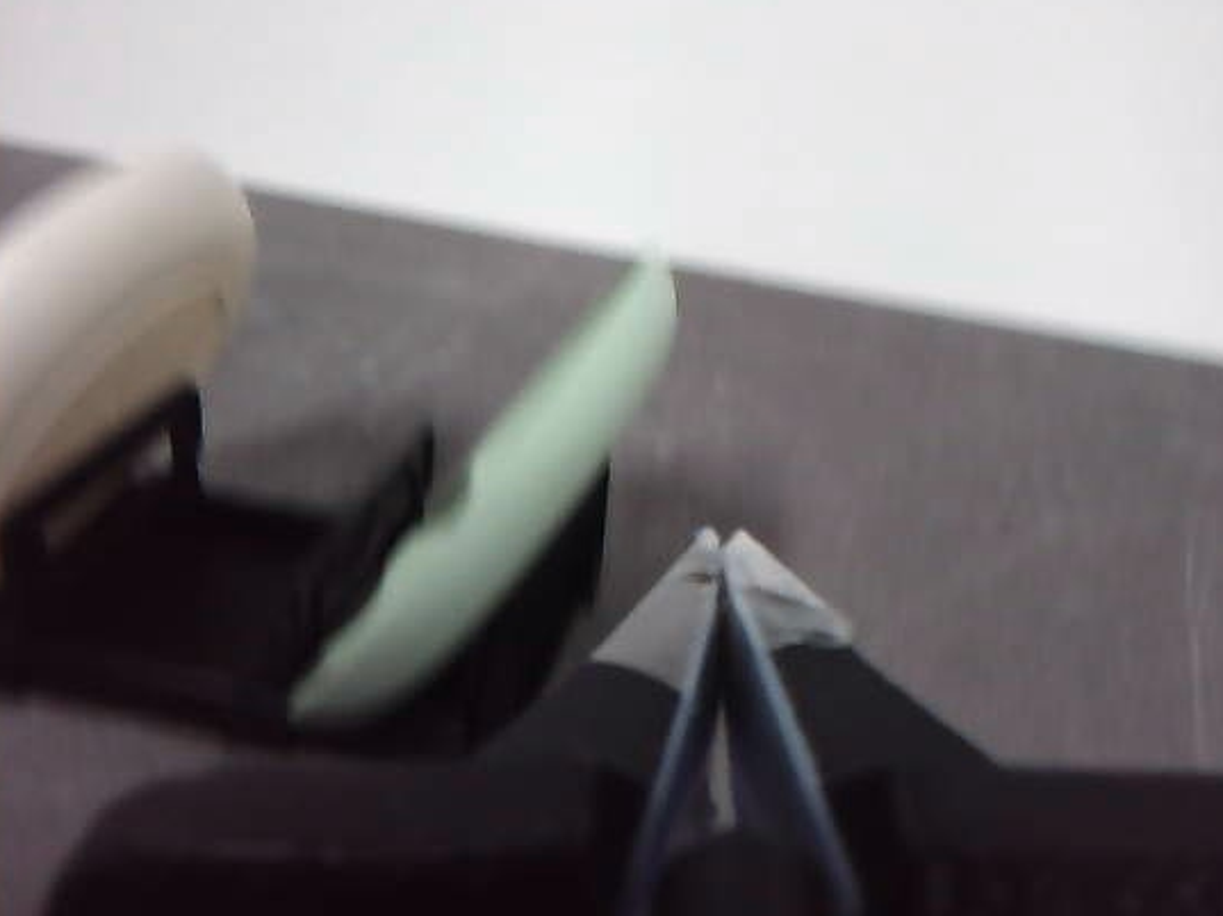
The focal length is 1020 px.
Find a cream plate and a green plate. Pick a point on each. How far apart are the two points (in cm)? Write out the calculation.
Cream plate: at (92, 336), depth ≈ 31.7 cm
Green plate: at (488, 495), depth ≈ 26.6 cm
Difference across the image ≈ 14.0 cm
Depth difference = 31.7 − 26.6 = 5.1 cm
Total distance = √(difference across the image² + depth difference²) = √(14.0² + 5.1²) = 14.9 cm
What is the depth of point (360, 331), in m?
0.642
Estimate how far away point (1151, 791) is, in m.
0.058
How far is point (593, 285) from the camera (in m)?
0.751
